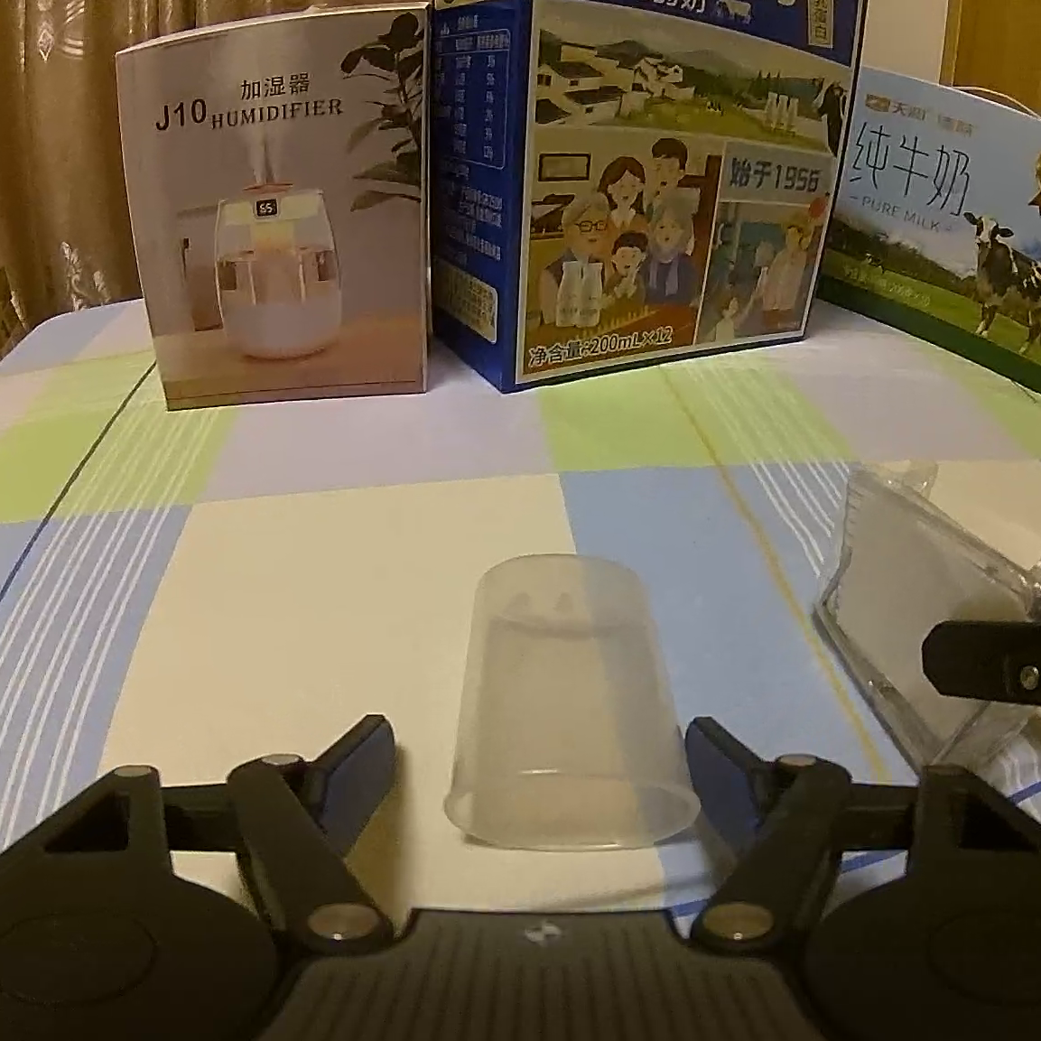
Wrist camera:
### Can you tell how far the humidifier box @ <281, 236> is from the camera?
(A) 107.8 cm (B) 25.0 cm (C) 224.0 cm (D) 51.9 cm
B

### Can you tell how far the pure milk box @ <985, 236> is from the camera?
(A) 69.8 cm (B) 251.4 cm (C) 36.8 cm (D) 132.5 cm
C

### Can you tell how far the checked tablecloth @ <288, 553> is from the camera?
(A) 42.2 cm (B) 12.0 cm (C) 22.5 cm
C

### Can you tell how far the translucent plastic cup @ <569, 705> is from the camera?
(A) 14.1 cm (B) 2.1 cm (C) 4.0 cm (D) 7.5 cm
A

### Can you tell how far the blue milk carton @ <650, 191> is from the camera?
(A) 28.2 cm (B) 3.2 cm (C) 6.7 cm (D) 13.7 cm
A

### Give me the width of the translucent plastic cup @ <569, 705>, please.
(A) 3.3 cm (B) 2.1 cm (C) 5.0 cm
C

